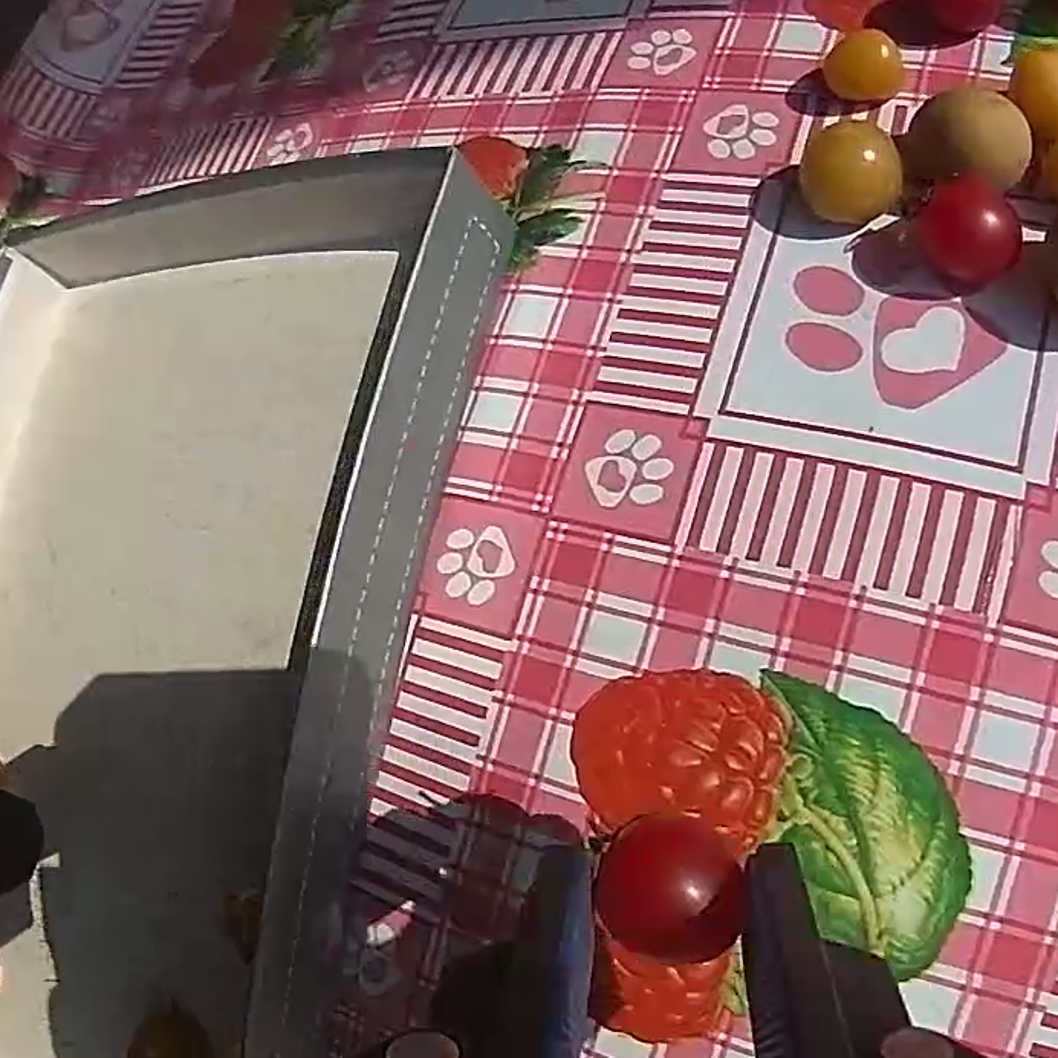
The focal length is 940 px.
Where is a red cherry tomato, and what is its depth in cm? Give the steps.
Location: (671, 881)
Edges: (668, 812), (668, 960)
Size in the image = 960 - 812 = 148 px
Real size ≈ 2.0 cm
Depth = focal length · real size / size in the image = 940 · 2.0 / 148 = 12.7 cm
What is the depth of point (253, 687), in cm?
22.4
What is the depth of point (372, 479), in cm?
18.9
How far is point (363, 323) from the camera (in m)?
0.236
